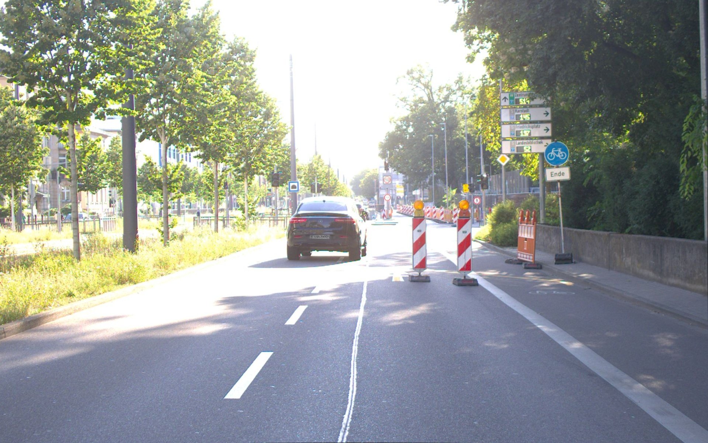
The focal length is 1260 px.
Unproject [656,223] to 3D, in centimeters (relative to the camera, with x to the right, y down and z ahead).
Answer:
(667, 14, 2763)

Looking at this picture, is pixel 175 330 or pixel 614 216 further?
pixel 614 216

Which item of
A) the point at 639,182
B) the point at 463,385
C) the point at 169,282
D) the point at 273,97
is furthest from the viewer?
the point at 273,97

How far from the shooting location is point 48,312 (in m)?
16.6

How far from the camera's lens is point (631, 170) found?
1276 inches

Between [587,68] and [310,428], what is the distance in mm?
18391

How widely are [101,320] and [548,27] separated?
12.6m

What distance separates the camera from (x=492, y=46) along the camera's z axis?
3902 centimetres

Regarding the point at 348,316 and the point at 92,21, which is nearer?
the point at 348,316

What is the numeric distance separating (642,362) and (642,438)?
415 cm

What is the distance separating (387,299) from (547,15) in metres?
8.15

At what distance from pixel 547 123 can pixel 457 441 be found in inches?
1472

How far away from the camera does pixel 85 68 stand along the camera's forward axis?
23.9 meters

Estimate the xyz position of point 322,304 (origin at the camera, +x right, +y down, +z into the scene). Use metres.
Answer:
(-0.46, 1.35, 19.61)

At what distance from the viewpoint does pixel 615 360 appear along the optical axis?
12549 mm

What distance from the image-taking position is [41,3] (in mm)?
22601

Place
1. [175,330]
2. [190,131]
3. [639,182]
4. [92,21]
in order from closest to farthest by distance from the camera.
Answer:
[175,330]
[92,21]
[639,182]
[190,131]

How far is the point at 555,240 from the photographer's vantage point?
3703 cm

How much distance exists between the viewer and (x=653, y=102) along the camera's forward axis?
99.6 feet

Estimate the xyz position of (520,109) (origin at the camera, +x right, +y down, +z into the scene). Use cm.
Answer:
(732, -464, 5480)

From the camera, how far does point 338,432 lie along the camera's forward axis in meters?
8.62

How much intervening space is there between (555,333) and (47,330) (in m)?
6.11

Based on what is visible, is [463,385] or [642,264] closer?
[463,385]
